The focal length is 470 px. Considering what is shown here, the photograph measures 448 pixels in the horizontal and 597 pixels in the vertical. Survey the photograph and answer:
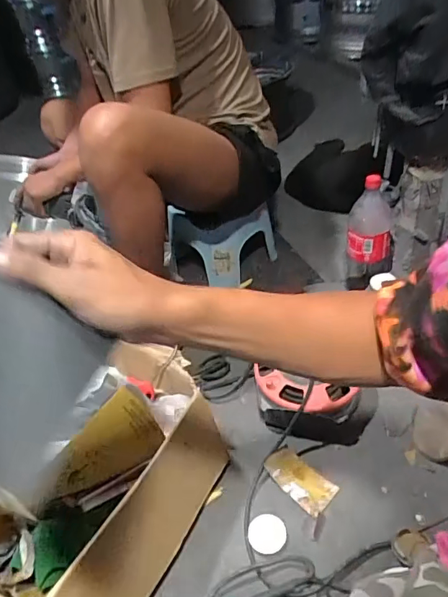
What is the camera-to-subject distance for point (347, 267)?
1158 mm

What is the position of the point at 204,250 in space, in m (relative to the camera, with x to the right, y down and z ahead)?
(-0.048, -0.119, 1.164)

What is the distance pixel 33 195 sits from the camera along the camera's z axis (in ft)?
3.560

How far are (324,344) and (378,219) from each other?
711 millimetres

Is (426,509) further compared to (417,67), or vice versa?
(426,509)

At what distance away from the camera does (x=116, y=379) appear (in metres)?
0.630

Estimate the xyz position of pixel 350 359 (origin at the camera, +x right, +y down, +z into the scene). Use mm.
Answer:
(110, 53, 408)

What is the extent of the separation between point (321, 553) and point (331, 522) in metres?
0.049

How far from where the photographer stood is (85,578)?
563 mm

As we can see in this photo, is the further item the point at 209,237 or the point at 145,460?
the point at 209,237

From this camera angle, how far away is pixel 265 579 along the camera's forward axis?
2.306ft

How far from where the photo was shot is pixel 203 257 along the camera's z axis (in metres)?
1.177

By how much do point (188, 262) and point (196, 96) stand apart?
1.542ft

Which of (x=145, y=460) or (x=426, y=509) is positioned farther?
(x=426, y=509)

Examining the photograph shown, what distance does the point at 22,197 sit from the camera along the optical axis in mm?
1090

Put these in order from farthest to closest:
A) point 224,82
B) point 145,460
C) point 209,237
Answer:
point 209,237, point 224,82, point 145,460

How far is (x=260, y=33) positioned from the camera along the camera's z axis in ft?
5.625

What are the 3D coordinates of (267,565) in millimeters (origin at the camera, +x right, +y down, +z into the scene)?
(65, 402, 706)

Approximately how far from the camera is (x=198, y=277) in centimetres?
133.7

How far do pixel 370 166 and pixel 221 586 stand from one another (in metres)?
1.187

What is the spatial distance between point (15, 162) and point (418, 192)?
3.210ft

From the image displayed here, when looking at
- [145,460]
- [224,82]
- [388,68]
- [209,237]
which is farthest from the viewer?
[209,237]

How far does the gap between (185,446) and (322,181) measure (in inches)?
37.65
